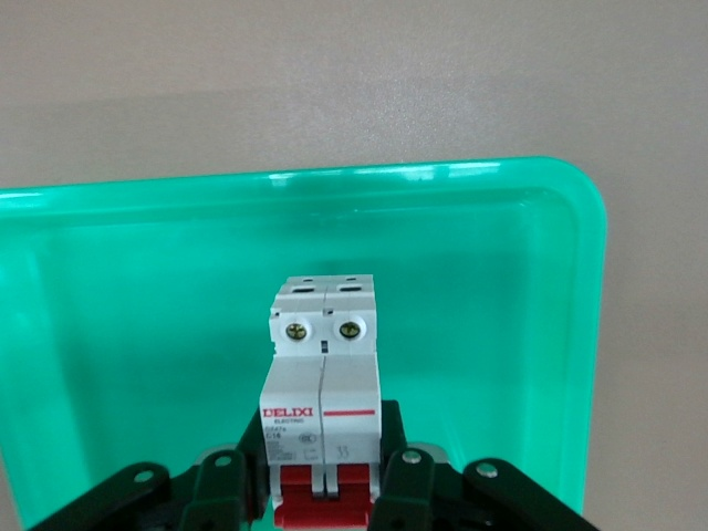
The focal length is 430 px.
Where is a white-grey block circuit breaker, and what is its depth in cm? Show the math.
Location: (321, 397)
Opposite edges: (260, 403), (379, 399)
Size in the image = √((379 - 260)² + (403 - 399)²) = 119 px
True size ≈ 3.6 cm
Depth = focal length · true size / size in the image = 430 · 3.6 / 119 = 13.0 cm
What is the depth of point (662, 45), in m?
0.22
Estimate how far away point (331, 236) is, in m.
0.24
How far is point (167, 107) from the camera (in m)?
0.23
